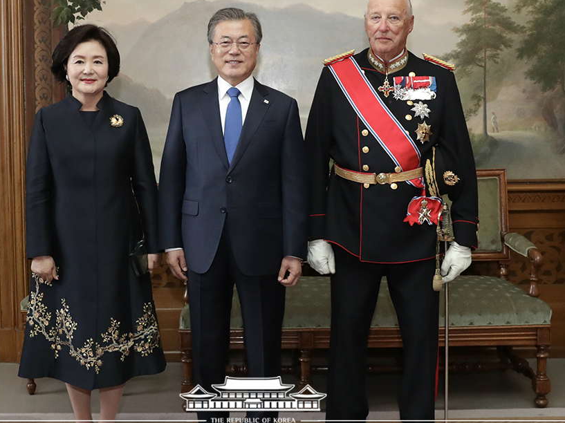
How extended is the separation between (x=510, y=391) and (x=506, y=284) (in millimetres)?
514

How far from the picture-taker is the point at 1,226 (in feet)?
11.9

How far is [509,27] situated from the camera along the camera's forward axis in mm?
3693

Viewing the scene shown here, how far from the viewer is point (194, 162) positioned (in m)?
2.28

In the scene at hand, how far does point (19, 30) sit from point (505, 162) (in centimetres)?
276

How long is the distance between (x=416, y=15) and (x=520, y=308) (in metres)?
1.66

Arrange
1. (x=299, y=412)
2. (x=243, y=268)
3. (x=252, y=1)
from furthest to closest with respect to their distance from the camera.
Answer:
(x=252, y=1) > (x=299, y=412) > (x=243, y=268)

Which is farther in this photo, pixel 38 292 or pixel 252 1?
pixel 252 1

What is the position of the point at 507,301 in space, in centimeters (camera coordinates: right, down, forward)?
(102, 41, 311)

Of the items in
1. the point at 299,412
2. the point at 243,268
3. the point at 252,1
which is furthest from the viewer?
the point at 252,1

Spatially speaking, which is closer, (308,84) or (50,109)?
(50,109)

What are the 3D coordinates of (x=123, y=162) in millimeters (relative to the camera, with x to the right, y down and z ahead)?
(-557, -173, 2315)

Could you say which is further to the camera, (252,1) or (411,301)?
(252,1)

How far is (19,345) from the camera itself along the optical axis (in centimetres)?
364

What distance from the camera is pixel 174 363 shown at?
12.2 ft

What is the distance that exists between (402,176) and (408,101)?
0.86 ft

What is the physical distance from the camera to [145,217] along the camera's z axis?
237 cm

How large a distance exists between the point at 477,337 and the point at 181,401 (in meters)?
1.39

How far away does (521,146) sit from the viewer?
3.76 m

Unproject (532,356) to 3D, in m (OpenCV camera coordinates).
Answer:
(1.35, 0.79, 3.72)

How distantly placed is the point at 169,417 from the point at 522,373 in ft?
5.61

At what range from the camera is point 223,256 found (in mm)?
2264

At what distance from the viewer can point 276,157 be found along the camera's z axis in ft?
7.52
